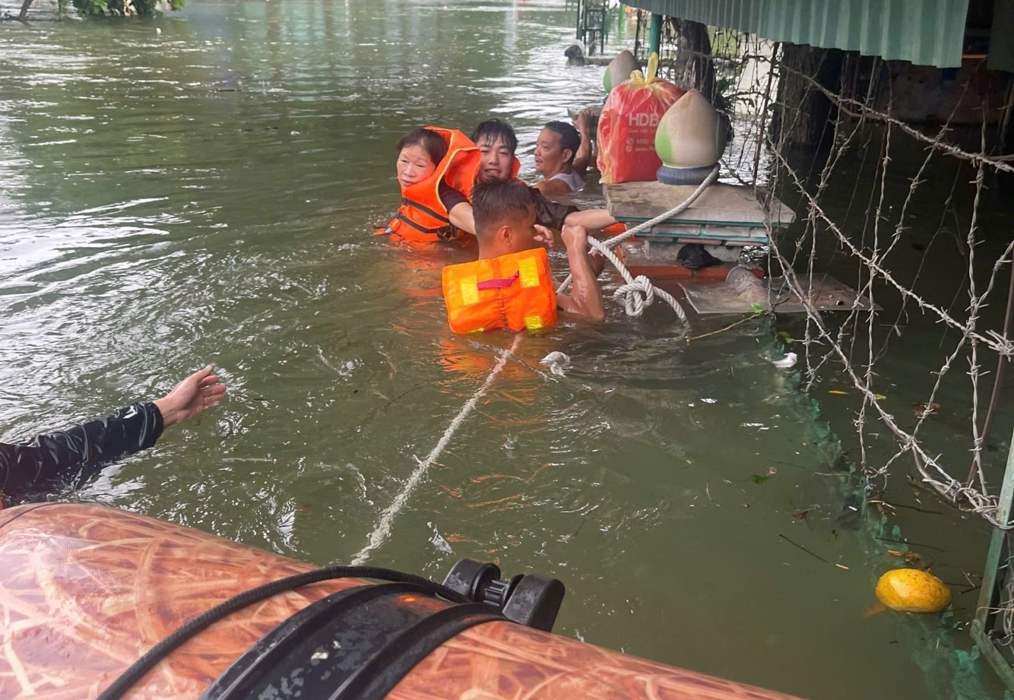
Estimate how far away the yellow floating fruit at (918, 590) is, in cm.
260.0
